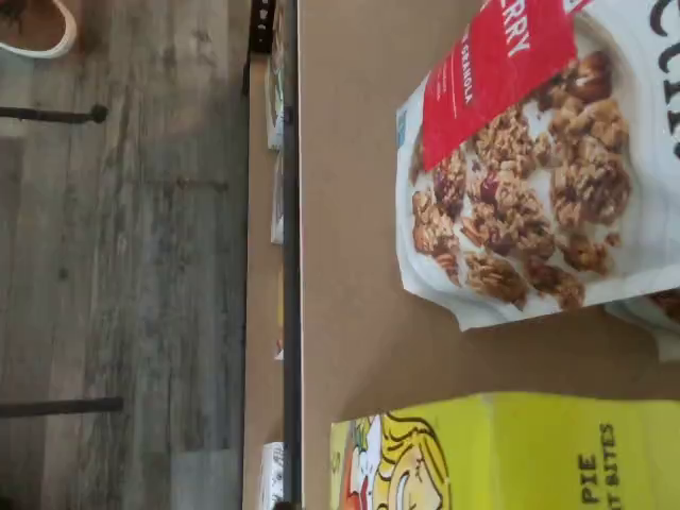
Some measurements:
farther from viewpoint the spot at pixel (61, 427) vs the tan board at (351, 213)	the spot at pixel (61, 427)
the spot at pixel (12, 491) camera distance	0.883 m
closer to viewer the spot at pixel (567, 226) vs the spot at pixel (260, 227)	the spot at pixel (567, 226)
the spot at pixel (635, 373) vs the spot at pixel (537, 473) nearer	the spot at pixel (537, 473)
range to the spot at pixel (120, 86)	1.088 m
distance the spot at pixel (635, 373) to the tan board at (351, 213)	0.157 m
